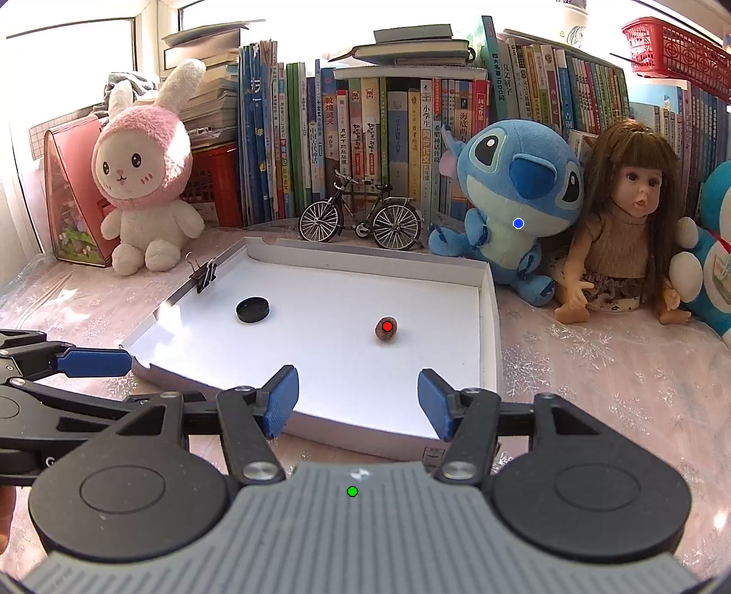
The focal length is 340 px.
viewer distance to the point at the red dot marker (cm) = 29.2
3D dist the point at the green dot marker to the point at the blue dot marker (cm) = 33.5
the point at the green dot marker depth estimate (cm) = 5.1
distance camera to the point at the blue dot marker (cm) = 32.3
